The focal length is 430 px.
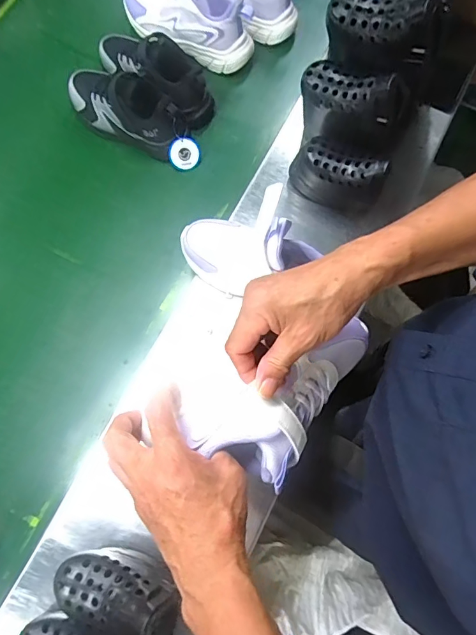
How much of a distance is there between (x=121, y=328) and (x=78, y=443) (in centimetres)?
16.7

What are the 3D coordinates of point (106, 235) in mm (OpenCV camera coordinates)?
(-203, -127, 667)

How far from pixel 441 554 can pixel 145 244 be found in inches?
21.61

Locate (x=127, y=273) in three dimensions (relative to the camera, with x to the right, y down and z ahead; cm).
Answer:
(-16.8, -6.7, 65.1)

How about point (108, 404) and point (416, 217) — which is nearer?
point (416, 217)

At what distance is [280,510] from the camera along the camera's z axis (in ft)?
2.692

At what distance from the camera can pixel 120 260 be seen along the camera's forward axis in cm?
65.7

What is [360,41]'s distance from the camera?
51.9 cm

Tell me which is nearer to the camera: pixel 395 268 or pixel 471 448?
pixel 471 448

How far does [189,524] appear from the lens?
305 millimetres

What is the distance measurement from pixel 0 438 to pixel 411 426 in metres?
0.528

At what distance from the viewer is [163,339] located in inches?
24.29

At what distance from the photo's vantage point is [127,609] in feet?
1.340

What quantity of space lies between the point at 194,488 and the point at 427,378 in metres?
0.191

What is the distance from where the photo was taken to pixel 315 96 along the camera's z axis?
551 mm

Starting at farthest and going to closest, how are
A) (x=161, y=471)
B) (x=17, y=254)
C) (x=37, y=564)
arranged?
(x=17, y=254)
(x=37, y=564)
(x=161, y=471)

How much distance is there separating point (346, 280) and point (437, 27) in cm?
36.3

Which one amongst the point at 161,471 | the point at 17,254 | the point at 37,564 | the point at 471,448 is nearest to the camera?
the point at 471,448

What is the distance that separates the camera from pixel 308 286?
0.320 meters

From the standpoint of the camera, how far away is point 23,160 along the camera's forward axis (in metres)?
0.711

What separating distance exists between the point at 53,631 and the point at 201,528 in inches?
11.49

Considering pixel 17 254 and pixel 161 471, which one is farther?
pixel 17 254

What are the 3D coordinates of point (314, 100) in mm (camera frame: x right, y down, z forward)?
(100, -282, 557)
